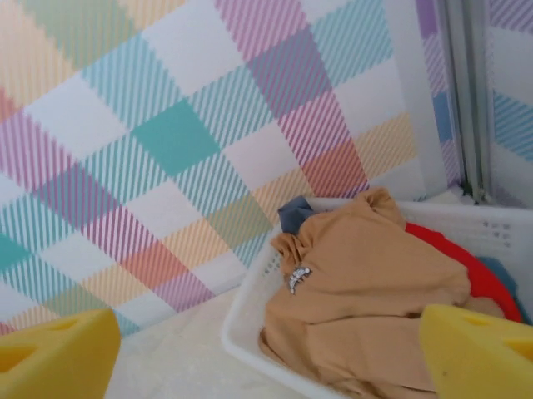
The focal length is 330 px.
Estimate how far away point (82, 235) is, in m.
0.514
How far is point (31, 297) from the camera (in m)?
0.575
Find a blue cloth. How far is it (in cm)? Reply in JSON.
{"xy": [293, 214], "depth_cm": 49.7}
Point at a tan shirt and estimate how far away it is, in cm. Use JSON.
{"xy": [366, 283], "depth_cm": 35.8}
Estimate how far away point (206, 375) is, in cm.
50.4
